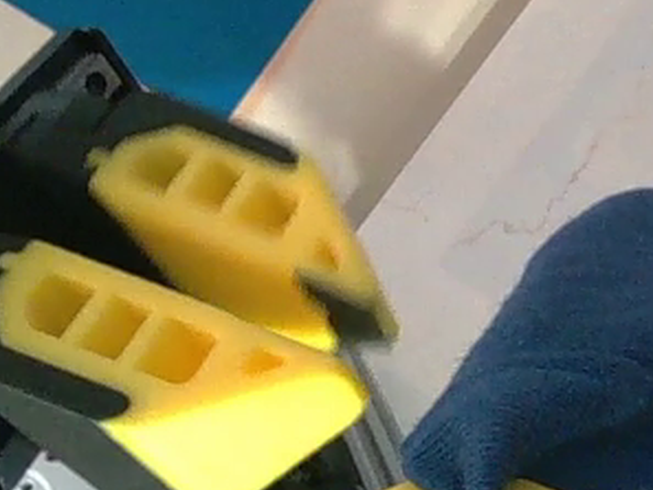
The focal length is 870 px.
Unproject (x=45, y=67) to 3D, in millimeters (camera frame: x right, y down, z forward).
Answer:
(-62, -40, 203)

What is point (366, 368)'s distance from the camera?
622 mm

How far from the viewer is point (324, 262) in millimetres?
162

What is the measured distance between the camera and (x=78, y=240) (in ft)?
0.632

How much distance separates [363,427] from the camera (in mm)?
580

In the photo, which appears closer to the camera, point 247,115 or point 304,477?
point 304,477

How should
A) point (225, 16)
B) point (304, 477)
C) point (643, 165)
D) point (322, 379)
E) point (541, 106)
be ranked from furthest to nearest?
point (225, 16)
point (541, 106)
point (304, 477)
point (643, 165)
point (322, 379)

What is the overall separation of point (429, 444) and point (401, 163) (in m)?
0.712

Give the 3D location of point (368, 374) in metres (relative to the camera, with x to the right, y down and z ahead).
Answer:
(0.031, 0.091, 0.616)

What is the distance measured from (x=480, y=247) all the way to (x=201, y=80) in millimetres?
279

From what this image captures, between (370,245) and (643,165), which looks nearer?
(643,165)

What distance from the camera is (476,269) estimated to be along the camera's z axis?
0.568m

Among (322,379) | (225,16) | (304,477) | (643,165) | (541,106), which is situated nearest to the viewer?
(322,379)

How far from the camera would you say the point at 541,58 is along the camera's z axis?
62.7 cm

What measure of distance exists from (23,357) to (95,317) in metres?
0.012

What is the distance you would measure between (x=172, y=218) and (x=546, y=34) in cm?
53.2

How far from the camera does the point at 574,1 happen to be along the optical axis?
627 mm

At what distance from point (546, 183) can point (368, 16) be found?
25.4 centimetres

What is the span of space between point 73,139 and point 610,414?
125mm

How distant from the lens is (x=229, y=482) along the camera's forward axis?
0.155 meters

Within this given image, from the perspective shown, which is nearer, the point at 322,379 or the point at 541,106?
the point at 322,379

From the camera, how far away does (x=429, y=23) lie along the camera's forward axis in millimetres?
737

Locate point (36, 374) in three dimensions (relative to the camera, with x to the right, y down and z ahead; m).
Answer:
(-0.046, 0.021, 0.149)
